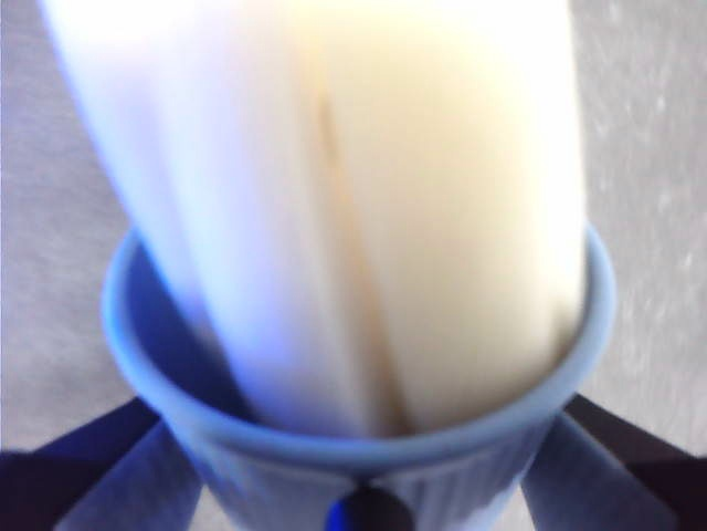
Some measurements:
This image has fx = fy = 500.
The distance between the camera and the cup located at 365,459 comes out to 58 millimeters.
The range from the camera to pixel 115,33 is 143 millimeters.
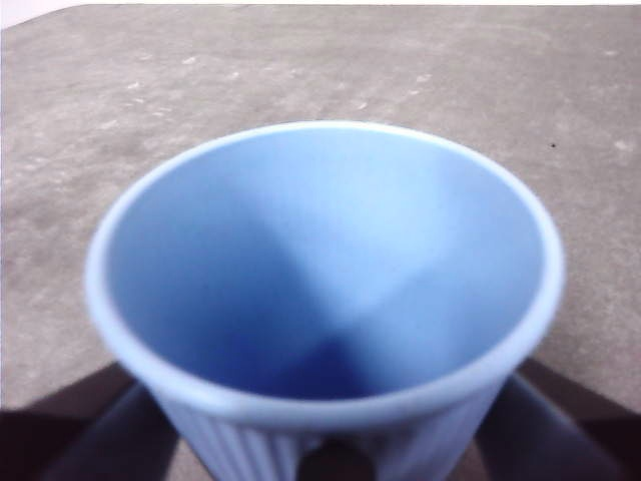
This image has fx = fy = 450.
The distance between the camera and pixel 329,164 comes out to 109 millimeters.
The range from the camera to the cup located at 326,302 is 126 millimeters.
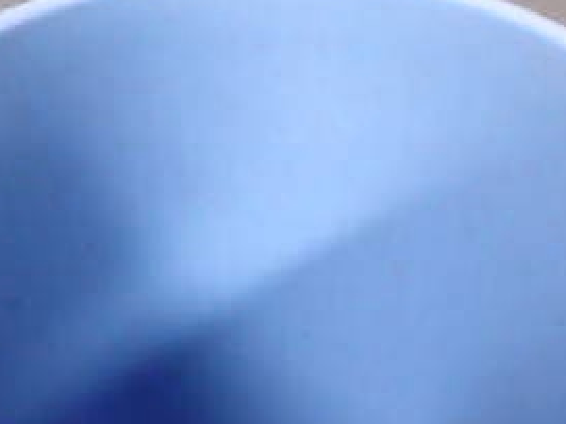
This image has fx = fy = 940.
The distance between the camera and the ribbed blue plastic cup located at 269,337 comes out to 132 millimeters.
The range from the camera to pixel 196,25 is 110 millimeters.
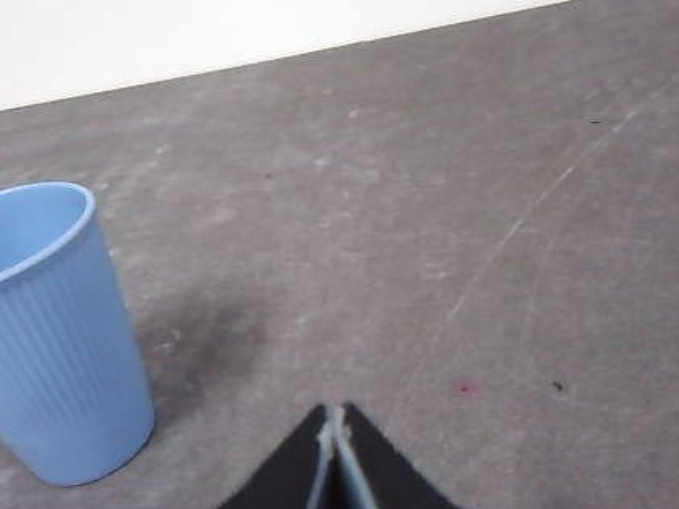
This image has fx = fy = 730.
The distance between the camera and the cup located at 17,329 comes out to 244 millimeters.
The range from the camera to pixel 420,260 is 384 millimeters.
